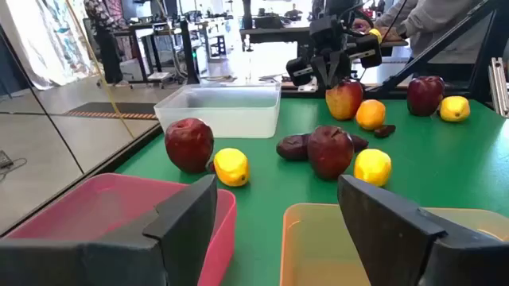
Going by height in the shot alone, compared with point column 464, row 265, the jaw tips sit higher.
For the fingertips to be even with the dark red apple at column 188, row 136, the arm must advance 26.5 centimeters.
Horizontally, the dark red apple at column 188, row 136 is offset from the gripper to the left.
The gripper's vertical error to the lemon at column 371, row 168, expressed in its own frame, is 9.0 centimeters down.
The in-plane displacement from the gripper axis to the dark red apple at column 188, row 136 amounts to 11.2 centimeters to the left and 6.1 centimeters down.
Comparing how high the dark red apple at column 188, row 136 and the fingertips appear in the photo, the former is higher.
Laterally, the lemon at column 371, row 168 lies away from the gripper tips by 14.3 centimeters to the right.
